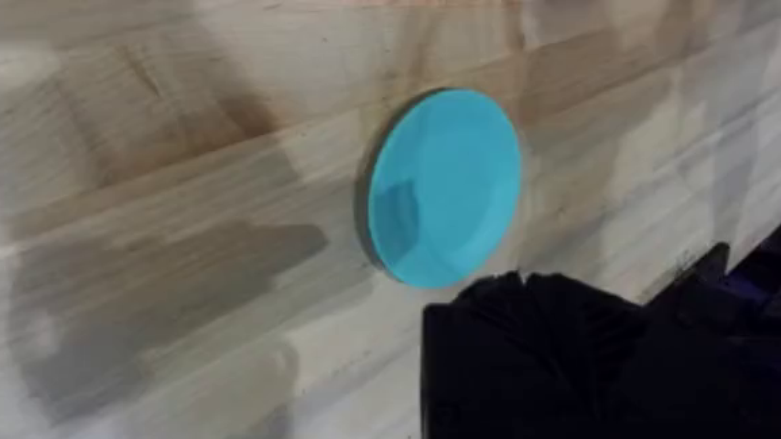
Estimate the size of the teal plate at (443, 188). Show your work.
Real size ≈ 11.5 cm
Edge pixels: (388, 274), (492, 100)
Apparent size = √((492 - 388)² + (274 - 100)²) = 203 px
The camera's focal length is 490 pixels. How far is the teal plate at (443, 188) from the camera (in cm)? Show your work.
Depth = focal length · real size / apparent size = 490 · 11.5 / 203 = 27.8 cm
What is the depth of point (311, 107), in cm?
22.4
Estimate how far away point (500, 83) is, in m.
0.293
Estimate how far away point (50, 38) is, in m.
0.161
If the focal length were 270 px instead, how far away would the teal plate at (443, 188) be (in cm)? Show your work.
Depth = focal length · real size / apparent size = 270 · 11.5 / 203 = 15.3 cm
